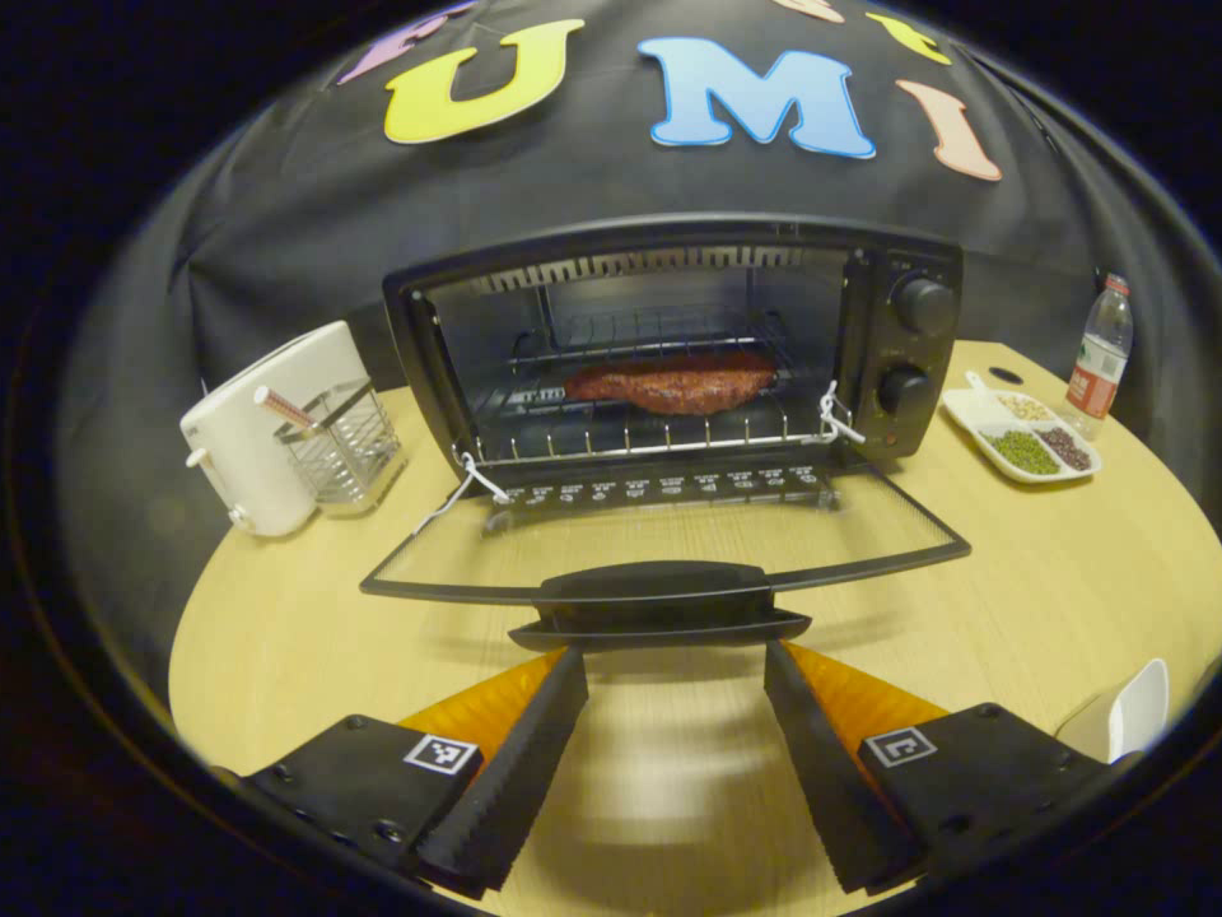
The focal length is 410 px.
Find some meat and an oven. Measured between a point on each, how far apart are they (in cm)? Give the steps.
Meat: pixel (705, 383), depth: about 34.0 cm
Oven: pixel (620, 504), depth: about 28.3 cm
Gap across the image: about 12.9 cm
Depth gap = 34.0 - 28.3 = 5.7 cm
Distance = sqrt(gap across the image^2 + depth gap^2) = sqrt(12.9^2 + 5.7^2) = 14.1 cm
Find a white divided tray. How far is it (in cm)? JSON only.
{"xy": [976, 409], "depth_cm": 32.9}
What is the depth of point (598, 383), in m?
0.350
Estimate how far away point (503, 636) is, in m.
0.206
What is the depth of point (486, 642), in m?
0.202
